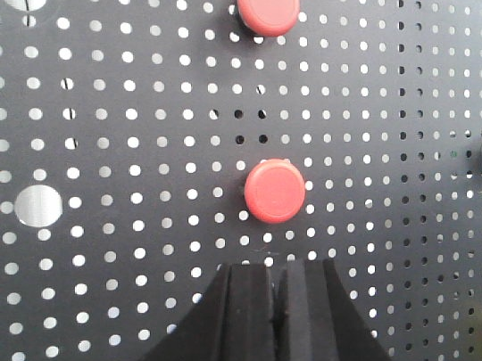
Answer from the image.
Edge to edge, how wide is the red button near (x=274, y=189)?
About 4 cm, judging by the image.
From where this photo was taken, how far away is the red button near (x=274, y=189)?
Depth: 26 cm.
